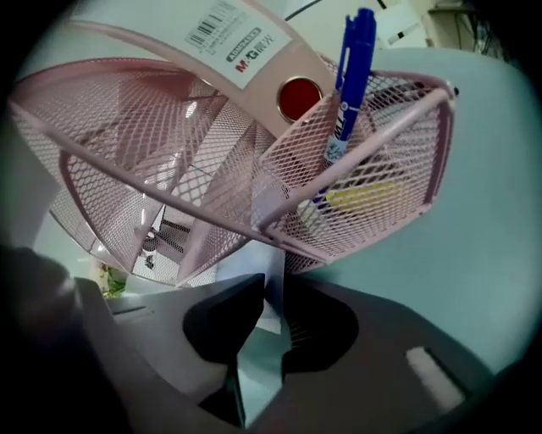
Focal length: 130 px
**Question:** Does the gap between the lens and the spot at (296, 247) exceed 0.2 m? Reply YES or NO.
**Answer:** NO

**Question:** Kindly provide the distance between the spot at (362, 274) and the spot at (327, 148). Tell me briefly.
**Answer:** 0.091 m

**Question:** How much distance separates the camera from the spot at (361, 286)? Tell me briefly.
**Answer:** Approximately 0.072 m.

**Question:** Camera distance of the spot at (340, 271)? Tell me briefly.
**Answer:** Estimated at 0.089 m.

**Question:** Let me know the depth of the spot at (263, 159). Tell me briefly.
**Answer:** Around 0.087 m.

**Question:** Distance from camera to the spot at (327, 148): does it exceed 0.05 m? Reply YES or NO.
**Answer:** YES

